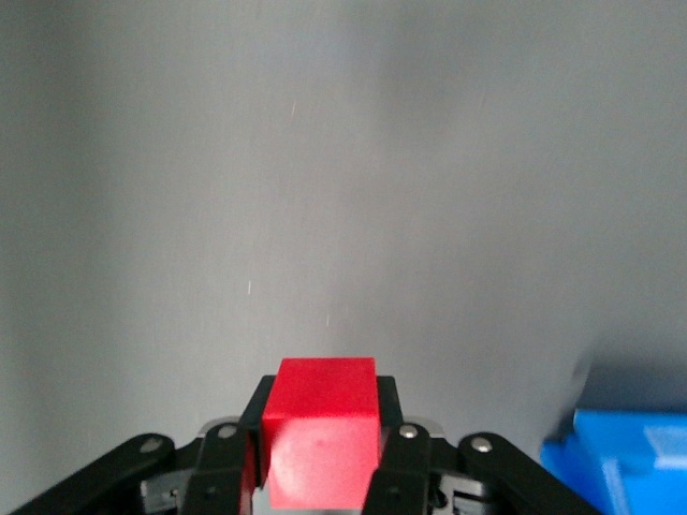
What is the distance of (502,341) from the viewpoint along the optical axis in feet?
1.142

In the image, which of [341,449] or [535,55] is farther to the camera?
[535,55]

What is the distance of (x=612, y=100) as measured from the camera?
0.280 meters

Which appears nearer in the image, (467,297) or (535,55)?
(535,55)

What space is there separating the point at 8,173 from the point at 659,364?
0.534 meters

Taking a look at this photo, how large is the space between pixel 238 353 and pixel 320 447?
0.246 m

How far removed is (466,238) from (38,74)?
0.314m

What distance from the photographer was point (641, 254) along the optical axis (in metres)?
0.321

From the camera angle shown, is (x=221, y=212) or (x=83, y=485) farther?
(x=221, y=212)

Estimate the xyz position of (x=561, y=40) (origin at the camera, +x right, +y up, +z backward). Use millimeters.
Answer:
(140, 142, -267)

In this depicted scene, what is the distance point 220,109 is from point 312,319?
0.559ft

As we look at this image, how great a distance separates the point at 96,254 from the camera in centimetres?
31.3

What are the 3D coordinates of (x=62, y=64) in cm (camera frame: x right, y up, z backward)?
(-18.4, 12.6, -26.7)

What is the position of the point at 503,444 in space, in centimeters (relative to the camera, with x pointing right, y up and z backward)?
(4.1, -4.9, -10.8)

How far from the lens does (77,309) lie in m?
0.329

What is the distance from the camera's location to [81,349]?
34.2 centimetres

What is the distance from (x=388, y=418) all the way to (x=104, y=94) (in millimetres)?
277

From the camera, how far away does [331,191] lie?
11.80 inches

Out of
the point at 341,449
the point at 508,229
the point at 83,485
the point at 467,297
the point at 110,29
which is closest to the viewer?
the point at 83,485

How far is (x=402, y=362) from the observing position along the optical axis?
0.353 m

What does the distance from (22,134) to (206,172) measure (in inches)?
4.96

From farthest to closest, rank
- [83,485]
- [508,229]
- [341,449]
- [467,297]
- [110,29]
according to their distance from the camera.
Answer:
[467,297] → [508,229] → [110,29] → [341,449] → [83,485]

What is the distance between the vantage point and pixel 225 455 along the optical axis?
107 mm
